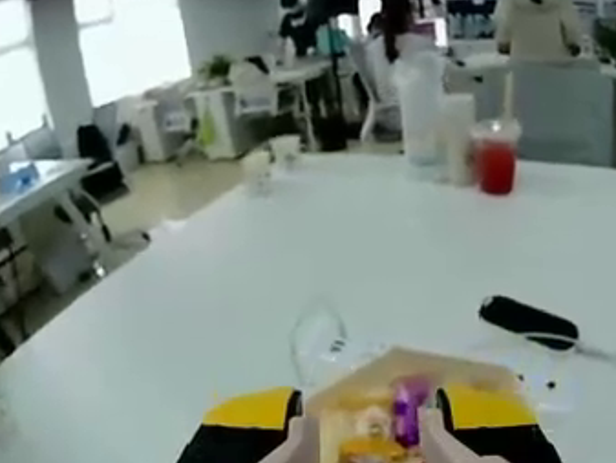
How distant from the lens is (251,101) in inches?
131.59

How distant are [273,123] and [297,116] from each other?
1.514 feet

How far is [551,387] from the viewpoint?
29.3cm

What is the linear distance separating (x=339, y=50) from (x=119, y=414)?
3754mm

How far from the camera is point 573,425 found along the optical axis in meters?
0.250

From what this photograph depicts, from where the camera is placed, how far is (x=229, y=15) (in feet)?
18.013

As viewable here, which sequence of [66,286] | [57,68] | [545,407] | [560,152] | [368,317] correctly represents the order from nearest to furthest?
[545,407] < [368,317] < [560,152] < [66,286] < [57,68]

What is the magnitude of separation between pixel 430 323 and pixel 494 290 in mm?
97

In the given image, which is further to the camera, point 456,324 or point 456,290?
point 456,290

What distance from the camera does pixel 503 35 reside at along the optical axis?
5.728ft

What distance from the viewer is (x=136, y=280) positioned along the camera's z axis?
2.102 ft

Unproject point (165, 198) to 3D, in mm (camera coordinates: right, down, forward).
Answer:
(-1297, -280, 3337)

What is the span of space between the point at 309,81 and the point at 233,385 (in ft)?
12.289

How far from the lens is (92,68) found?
4084 millimetres

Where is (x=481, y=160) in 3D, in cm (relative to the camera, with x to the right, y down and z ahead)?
(30.6, -12.6, 63.1)

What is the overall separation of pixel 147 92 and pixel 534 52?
431.8cm

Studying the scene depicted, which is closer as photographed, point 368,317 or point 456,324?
point 456,324

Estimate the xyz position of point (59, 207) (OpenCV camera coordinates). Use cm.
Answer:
(-149.1, -11.6, 196.0)

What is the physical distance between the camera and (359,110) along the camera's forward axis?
3.982 m

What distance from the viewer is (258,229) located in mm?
719

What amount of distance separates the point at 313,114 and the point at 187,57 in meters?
2.720

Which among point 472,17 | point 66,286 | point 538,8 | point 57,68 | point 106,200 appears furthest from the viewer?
point 472,17

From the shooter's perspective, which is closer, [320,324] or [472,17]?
[320,324]
